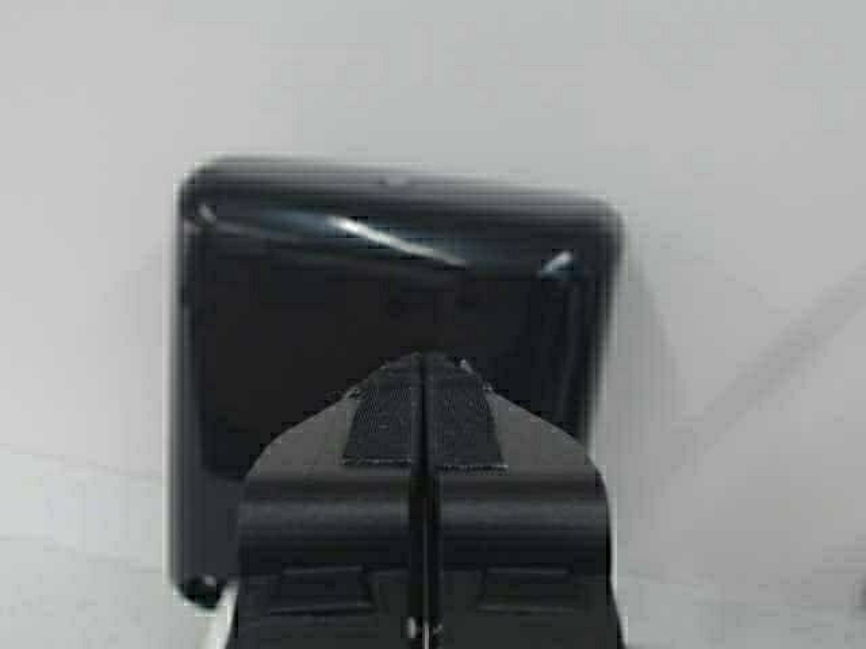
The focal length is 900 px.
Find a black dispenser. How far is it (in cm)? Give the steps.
Pixel: (394, 326)
Edge pixels: (171, 402), (591, 402)
Apparent size = 591 - 171 = 420 px
Real size ≈ 29.8 cm
Depth = focal length × real size / apparent size = 900 × 29.8 / 420 = 63.9 cm
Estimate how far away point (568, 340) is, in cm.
57.9
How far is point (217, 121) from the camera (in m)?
0.725
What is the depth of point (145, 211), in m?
0.763
